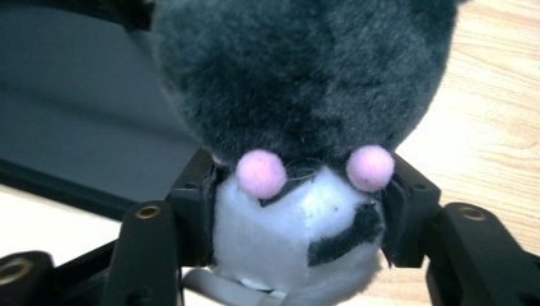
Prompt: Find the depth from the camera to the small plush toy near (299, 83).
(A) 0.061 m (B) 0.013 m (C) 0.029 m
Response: (A) 0.061 m

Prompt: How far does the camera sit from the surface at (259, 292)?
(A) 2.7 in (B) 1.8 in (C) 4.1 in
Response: (A) 2.7 in

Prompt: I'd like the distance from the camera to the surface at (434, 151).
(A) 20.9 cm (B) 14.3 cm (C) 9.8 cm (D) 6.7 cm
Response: (A) 20.9 cm

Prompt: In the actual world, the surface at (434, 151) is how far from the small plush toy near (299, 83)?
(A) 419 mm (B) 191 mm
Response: (B) 191 mm

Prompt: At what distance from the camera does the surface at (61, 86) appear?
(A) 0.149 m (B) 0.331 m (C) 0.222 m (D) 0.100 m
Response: (C) 0.222 m

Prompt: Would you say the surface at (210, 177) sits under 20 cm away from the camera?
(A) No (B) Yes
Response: (B) Yes

